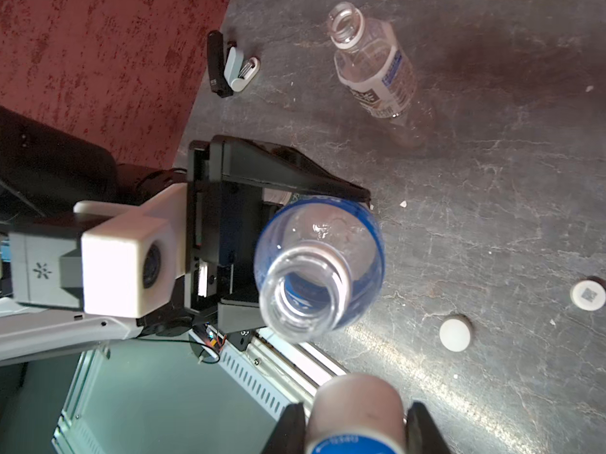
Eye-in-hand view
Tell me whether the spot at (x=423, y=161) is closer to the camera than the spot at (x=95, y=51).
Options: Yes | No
Yes
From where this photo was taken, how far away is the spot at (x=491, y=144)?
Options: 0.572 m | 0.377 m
0.377 m
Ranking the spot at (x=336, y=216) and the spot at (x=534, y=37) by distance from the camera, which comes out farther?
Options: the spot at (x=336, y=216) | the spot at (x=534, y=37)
the spot at (x=534, y=37)
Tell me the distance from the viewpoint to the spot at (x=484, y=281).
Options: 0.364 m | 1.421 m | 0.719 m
0.364 m
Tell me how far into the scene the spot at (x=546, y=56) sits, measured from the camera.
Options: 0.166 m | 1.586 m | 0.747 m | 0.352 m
0.352 m
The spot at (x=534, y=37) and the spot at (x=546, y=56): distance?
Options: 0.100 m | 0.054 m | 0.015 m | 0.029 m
0.029 m
